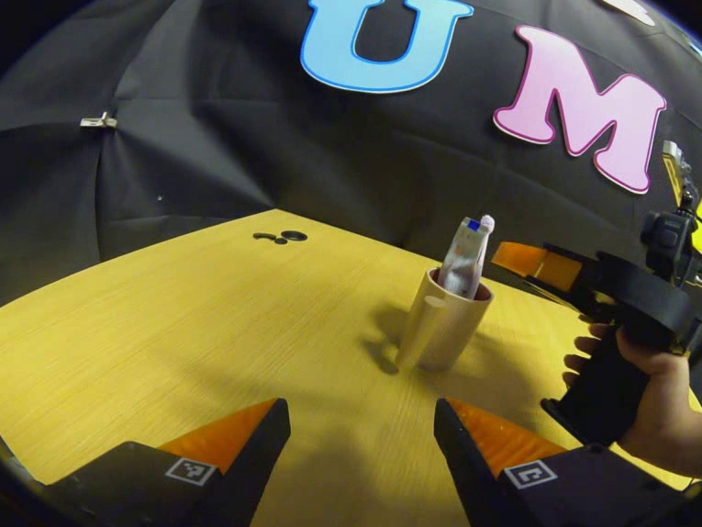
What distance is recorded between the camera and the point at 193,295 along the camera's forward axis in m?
0.302

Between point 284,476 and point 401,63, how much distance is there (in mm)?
640

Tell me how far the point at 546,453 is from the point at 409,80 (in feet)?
1.887

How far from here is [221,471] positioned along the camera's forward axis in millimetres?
69

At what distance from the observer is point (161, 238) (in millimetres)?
596

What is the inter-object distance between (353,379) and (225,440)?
168 mm

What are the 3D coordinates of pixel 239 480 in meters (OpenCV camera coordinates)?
(-0.039, 0.082, 0.067)

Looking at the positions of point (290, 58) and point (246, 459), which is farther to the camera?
point (290, 58)

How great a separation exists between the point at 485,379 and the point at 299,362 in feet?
0.664

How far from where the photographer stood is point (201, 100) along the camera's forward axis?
1.726ft

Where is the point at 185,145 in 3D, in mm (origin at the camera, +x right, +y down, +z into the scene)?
(-393, -319, 564)

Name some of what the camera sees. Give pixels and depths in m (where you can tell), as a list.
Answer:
- table [165, 332]: 0.234 m
- cup [442, 323]

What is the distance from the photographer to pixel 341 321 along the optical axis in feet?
1.077

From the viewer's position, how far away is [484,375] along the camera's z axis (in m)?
0.283

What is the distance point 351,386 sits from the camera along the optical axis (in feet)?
0.779

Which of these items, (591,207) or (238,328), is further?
(591,207)

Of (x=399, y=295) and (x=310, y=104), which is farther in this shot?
(x=310, y=104)

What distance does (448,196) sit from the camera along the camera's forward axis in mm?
527
